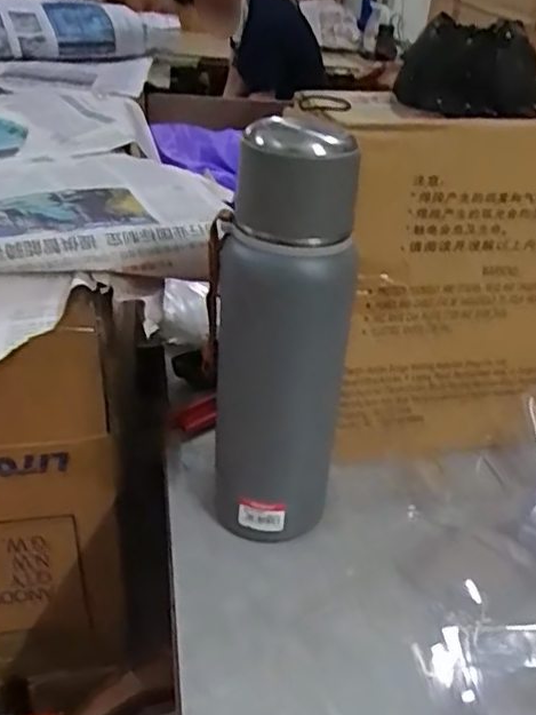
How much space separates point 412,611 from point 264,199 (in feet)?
0.910

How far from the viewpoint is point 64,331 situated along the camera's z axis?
1.813 ft

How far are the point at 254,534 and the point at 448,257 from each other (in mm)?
247

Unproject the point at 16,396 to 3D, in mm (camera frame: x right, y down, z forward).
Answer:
(-206, 33, 581)

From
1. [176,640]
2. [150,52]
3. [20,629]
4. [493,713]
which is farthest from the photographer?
[150,52]

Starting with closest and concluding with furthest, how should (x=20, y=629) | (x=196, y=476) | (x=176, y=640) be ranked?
1. (x=176, y=640)
2. (x=196, y=476)
3. (x=20, y=629)

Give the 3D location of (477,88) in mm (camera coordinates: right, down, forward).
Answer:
(141, -180, 477)

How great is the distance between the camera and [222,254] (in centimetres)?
41.7

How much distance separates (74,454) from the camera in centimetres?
61.6

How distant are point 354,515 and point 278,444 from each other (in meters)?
0.091

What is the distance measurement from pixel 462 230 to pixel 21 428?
1.278 ft

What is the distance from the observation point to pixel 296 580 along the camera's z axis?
1.537 feet

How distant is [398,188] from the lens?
472 mm

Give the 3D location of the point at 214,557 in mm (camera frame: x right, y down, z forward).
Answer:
(-38, 142, 486)

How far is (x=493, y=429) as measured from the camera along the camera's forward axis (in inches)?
25.62

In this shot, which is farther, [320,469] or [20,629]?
[20,629]

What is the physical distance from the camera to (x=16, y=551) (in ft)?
2.163

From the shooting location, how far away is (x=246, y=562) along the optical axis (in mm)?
480

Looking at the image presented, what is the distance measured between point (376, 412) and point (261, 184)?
0.248 m

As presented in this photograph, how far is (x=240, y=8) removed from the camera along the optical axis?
2224mm

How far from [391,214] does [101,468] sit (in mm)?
345

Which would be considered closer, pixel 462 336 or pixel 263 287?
pixel 263 287
